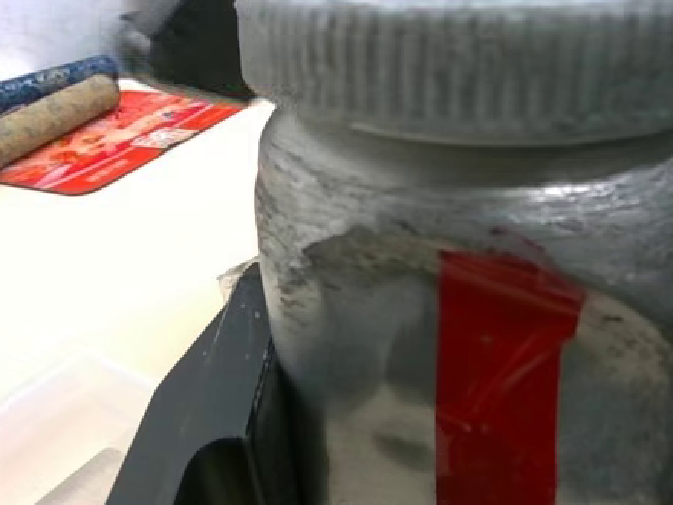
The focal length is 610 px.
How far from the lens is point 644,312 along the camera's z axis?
0.05 meters

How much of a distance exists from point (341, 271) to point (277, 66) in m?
0.02

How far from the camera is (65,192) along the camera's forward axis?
549 millimetres

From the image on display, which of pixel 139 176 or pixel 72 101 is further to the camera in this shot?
pixel 72 101

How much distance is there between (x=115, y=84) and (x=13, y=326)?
1.542ft

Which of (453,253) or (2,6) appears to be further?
(2,6)

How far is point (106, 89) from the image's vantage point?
742 mm

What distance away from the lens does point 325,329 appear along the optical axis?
0.200ft

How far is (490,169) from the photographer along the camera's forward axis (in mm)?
51

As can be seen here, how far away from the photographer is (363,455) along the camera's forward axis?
0.214 ft

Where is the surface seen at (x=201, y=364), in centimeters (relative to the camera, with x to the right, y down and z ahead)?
(-1.5, 1.2, 7.0)

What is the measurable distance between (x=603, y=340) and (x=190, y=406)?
1.65 inches

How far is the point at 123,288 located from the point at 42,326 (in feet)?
0.17

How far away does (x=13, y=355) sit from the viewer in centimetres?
34.4

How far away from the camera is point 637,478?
0.06 metres

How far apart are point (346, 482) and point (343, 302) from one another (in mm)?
23

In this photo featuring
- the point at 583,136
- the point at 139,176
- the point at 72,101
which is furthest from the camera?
the point at 72,101

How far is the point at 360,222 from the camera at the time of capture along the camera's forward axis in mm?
55

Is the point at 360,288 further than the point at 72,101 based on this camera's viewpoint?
No

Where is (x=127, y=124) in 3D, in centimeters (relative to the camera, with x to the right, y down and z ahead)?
(-23.6, -14.7, 69.8)

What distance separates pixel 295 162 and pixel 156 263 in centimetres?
38.2

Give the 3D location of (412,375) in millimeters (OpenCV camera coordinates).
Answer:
(7, 12, 59)

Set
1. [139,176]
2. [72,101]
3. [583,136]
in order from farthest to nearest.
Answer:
1. [72,101]
2. [139,176]
3. [583,136]
